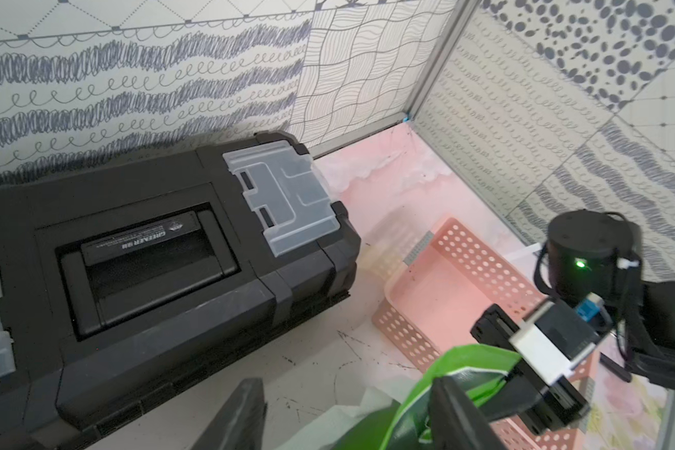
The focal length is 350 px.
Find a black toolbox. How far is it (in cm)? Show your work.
Location: (133, 307)
Edge pixels: (65, 176), (122, 425)
Size in the image = sqrt((122 - 65)^2 + (425 - 176)^2) = 255 px
True size: about 20.8 cm
Distance from the camera = focal length * true size / size in the image = 350 * 20.8 / 255 = 28.5 cm
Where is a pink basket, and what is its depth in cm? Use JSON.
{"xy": [457, 277], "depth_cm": 61.5}
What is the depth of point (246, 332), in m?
0.348
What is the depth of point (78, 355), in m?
0.242
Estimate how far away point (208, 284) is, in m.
0.299
